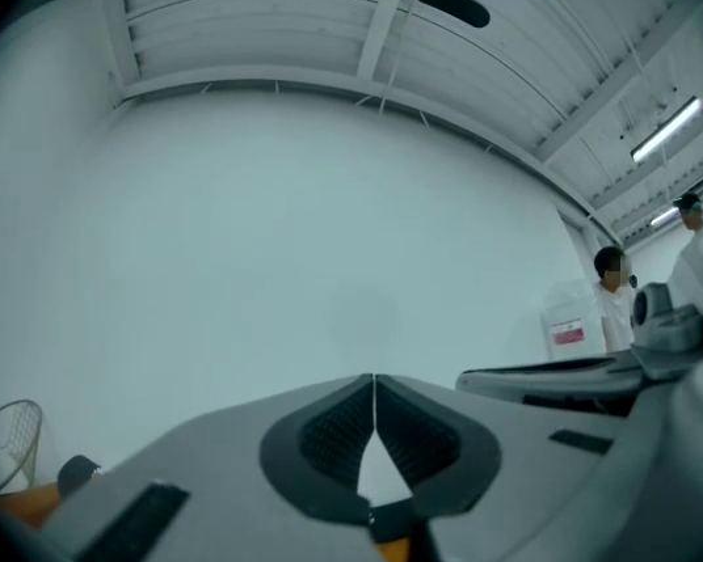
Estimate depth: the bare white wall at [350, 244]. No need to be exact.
Close to 69 cm.

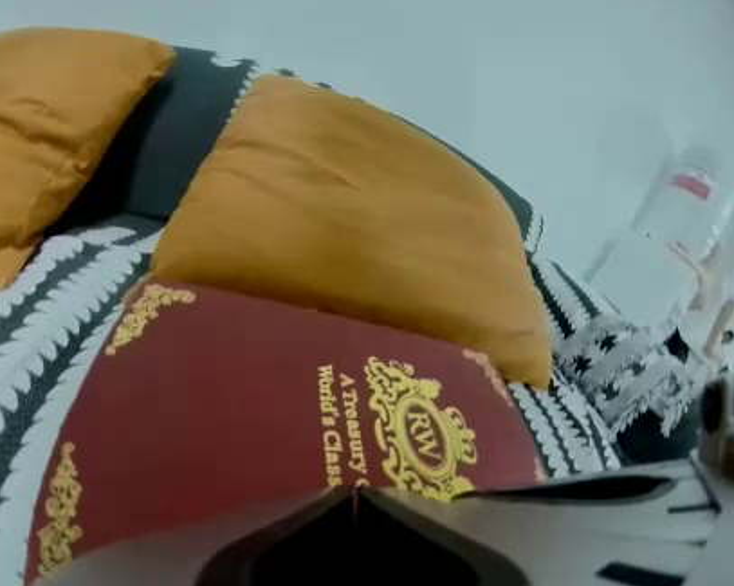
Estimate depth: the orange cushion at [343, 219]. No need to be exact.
Close to 24 cm.

